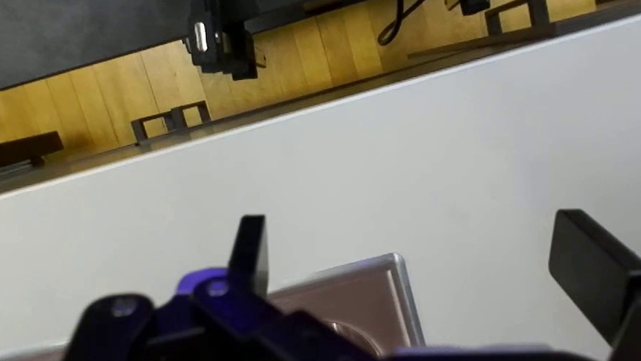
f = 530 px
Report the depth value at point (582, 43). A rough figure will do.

around 34 cm

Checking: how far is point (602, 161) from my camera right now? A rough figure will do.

around 36 cm

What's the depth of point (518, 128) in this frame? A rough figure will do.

around 35 cm

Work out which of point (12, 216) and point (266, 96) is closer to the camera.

point (12, 216)

